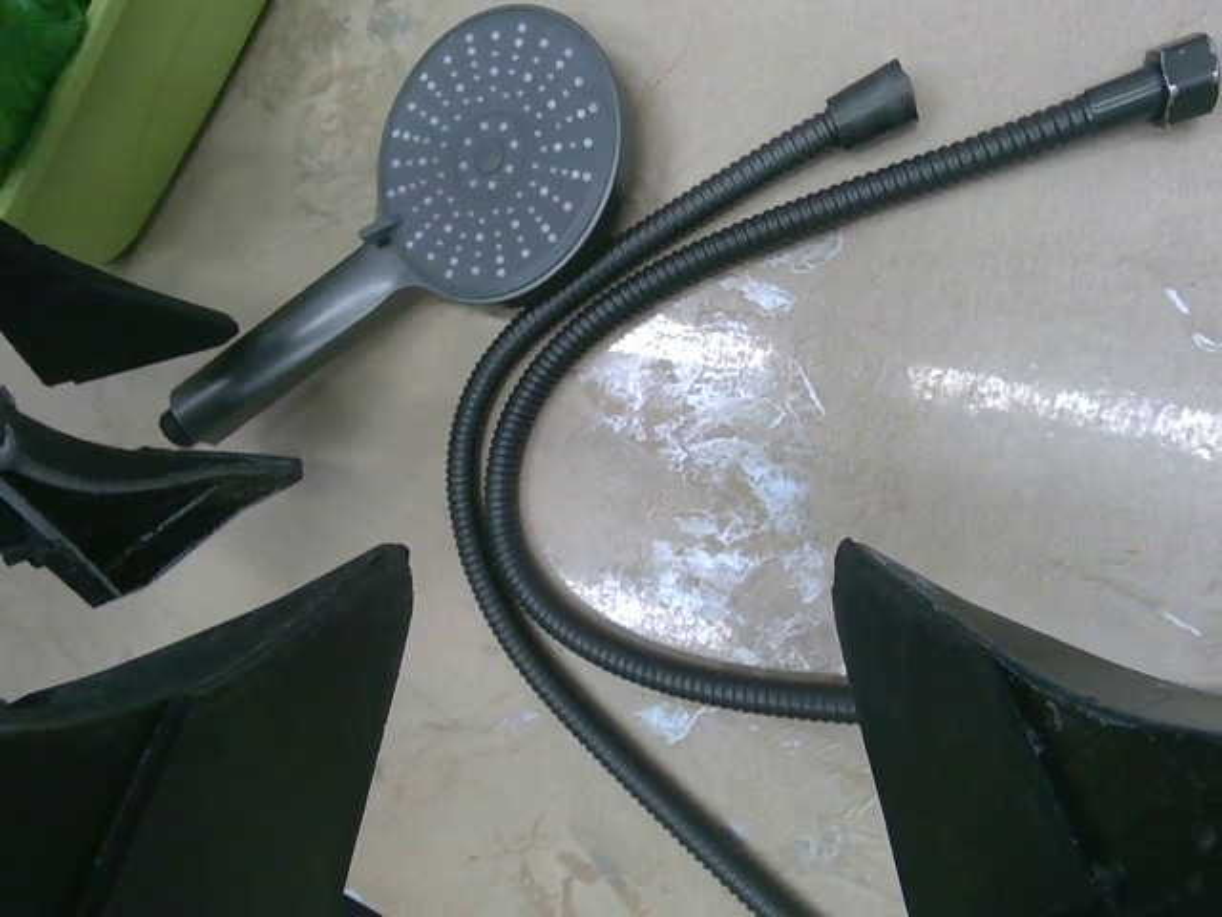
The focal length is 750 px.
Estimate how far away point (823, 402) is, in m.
0.272
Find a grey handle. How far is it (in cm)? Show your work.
Position in the image: (319, 323)
Edges: (264, 321), (305, 377)
Apparent size = √((305 - 264)² + (377 - 321)²) = 69 px
Actual size ≈ 2.9 cm
Depth = focal length × actual size / apparent size = 750 × 2.9 / 69 = 31.5 cm
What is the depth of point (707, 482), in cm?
29.0
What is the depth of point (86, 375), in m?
0.314
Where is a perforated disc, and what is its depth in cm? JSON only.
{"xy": [503, 144], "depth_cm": 29.6}
